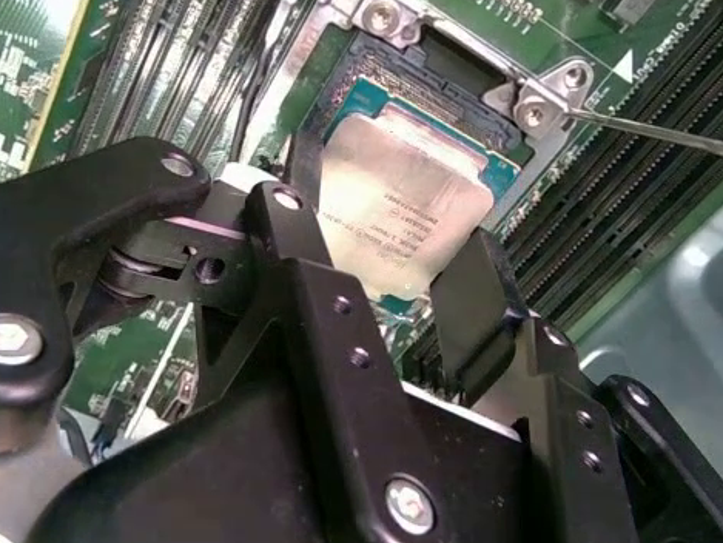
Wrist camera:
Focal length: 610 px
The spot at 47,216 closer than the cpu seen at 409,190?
yes
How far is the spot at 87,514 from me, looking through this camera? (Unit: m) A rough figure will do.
0.05 m
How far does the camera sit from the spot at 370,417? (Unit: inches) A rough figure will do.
3 in
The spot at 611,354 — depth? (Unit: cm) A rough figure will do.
20 cm
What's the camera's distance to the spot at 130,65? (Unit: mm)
150 mm
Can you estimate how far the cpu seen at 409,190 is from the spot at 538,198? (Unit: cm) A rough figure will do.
5 cm
